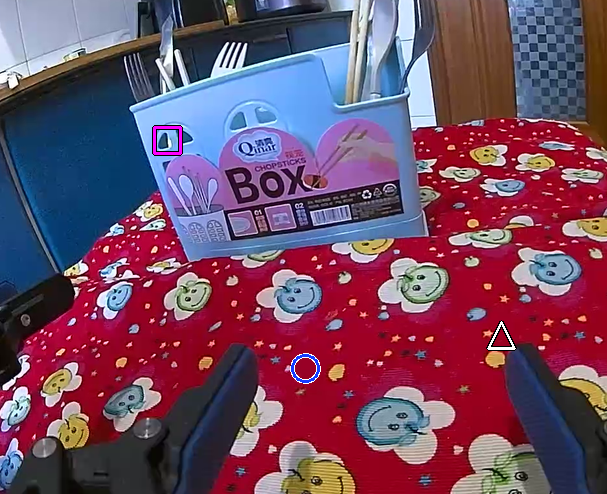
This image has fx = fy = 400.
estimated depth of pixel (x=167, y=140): 10.2 inches
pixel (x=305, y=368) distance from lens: 7.4 inches
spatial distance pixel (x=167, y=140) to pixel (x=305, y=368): 7.0 inches
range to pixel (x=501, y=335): 6.4 inches
